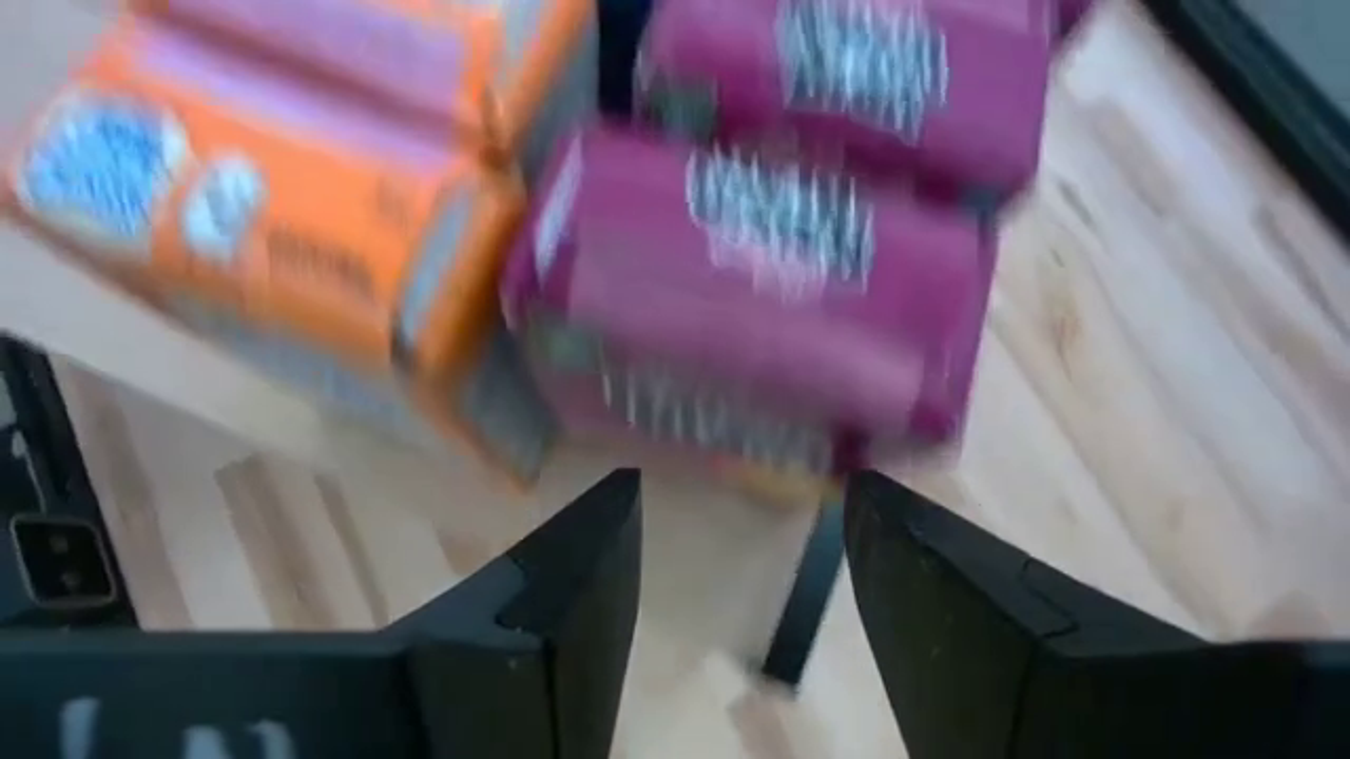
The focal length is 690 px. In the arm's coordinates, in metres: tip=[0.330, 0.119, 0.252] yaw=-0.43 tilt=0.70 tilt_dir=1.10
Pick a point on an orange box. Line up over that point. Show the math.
Orange box: at (467, 62)
Spot straight below the gripper: (706, 560)
Error right in the image ≈ -0.047 m
Error up in the image ≈ 0.069 m
Image right, in the arm's axes = (cos(yaw), sin(yaw)) = (cos(-0.43), sin(-0.43)) = (0.909, -0.417)
Image up, in the arm's axes = (-sin(yaw), cos(yaw)) = (0.417, 0.909)
Move = error right × image right + error up × image up = -0.047 × (0.909, -0.417) + 0.069 × (0.417, 0.909) = (-0.014, 0.082) m
Target = tip + move = (0.330, 0.119) + (-0.014, 0.082) = (0.316, 0.201) m
Distance to move = √((-0.014)² + 0.082²) = 0.083 m
Lined up already (within 0.02 m)? 0.083 ≥ 0.02, so no
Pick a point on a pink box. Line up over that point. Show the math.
Pink box: at (747, 296)
Spot straight below the gripper: (706, 560)
Error right in the image ≈ -0.002 m
Error up in the image ≈ 0.028 m
Image right, in the arm's axes = (cos(yaw), sin(yaw)) = (cos(-0.43), sin(-0.43)) = (0.909, -0.417)
Image up, in the arm's axes = (-sin(yaw), cos(yaw)) = (0.417, 0.909)
Move = error right × image right + error up × image up = -0.002 × (0.909, -0.417) + 0.028 × (0.417, 0.909) = (0.010, 0.026) m
Target = tip + move = (0.330, 0.119) + (0.010, 0.026) = (0.340, 0.145) m
Distance to move = √(0.010² + 0.026²) = 0.028 m
Lined up already (within 0.02 m)? 0.028 ≥ 0.02, so no
